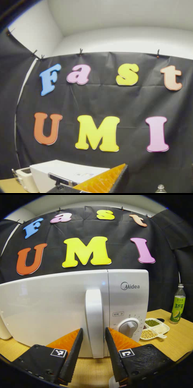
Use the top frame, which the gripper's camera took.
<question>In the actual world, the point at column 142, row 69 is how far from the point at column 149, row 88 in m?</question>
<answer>0.220 m</answer>
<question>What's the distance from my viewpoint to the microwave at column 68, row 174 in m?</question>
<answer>0.524 m</answer>
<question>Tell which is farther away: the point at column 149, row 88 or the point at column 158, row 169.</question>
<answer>The point at column 149, row 88</answer>
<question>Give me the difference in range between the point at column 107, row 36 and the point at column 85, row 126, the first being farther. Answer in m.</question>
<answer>0.836 m</answer>
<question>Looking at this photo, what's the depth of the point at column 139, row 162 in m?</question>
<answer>0.730 m</answer>
